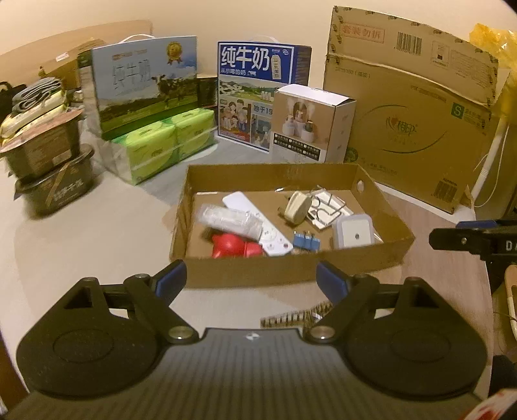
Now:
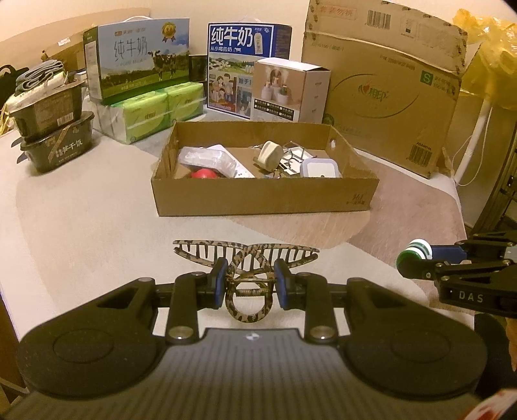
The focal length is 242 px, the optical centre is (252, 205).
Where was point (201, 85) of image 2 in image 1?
[212, 112]
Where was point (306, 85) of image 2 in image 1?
[335, 121]
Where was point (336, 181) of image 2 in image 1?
[375, 248]
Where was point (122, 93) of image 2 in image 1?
[124, 126]
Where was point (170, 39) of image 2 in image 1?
[176, 61]
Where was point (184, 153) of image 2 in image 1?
[202, 209]
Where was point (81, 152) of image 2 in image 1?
[83, 192]
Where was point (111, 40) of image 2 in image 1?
[109, 66]
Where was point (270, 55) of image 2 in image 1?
[290, 81]
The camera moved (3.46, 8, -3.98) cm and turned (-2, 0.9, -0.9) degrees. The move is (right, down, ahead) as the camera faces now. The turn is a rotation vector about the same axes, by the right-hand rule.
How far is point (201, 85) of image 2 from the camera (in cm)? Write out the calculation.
Same point in image 1: (212, 112)
Lens distortion: too large to triangulate
Estimated depth ≈ 60.2 cm
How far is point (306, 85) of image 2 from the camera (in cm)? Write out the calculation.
Same point in image 1: (335, 121)
Lens distortion: too large to triangulate
Estimated depth ≈ 43.2 cm
